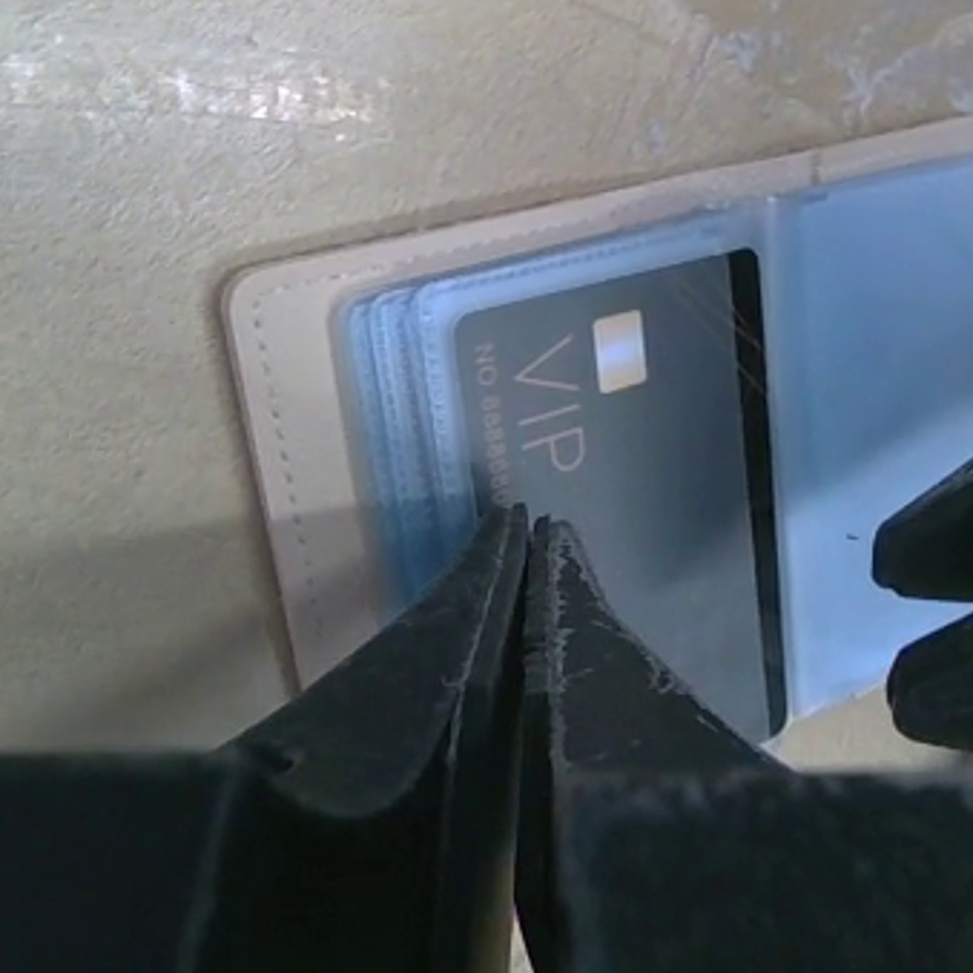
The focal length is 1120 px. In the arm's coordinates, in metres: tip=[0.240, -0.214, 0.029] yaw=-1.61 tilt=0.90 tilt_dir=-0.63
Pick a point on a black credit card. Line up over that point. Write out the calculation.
Black credit card: pixel (644, 477)
Spot straight below the gripper: (461, 512)
Error right in the picture ≈ 0.026 m
Error up in the picture ≈ 0.003 m
Picture right, in the arm's axes = (cos(yaw), sin(yaw)) = (cos(-1.61), sin(-1.61)) = (-0.039, -0.999)
Picture up, in the arm's axes = (-sin(yaw), cos(yaw)) = (0.999, -0.039)
Move = error right × picture right + error up × picture up = 0.026 × (-0.039, -0.999) + 0.003 × (0.999, -0.039) = (0.002, -0.026) m
Goal = tip + move = (0.240, -0.214) + (0.002, -0.026) = (0.242, -0.240) m
Distance to move = √(0.002² + (-0.026)²) = 0.026 m
Lined up already (within 0.02 m)? 0.026 ≥ 0.02, so no
